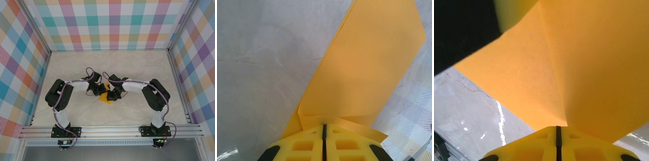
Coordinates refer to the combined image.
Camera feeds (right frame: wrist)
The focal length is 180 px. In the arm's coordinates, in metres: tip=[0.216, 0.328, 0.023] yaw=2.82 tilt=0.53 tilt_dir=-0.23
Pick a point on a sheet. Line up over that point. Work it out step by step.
Sheet: at (618, 58)
Going straight down, the gripper lands at: (570, 119)
Offset right in the picture ~ 0.020 m
Offset up in the picture ~ 0.044 m
Picture right, in the arm's axes = (cos(yaw), sin(yaw)) = (cos(2.82), sin(2.82)) = (-0.949, 0.316)
Picture up, in the arm's axes = (-sin(yaw), cos(yaw)) = (-0.316, -0.949)
Move = offset right * picture right + offset up * picture up = 0.020 * (-0.949, 0.316) + 0.044 * (-0.316, -0.949) = (-0.033, -0.035) m
Goal = tip + move = (0.216, 0.328) + (-0.033, -0.035) = (0.183, 0.293) m
Distance to move = sqrt((-0.033)**2 + (-0.035)**2) = 0.048 m
Lined up before moving (within 0.02 m)? 0.048 >= 0.02, so no
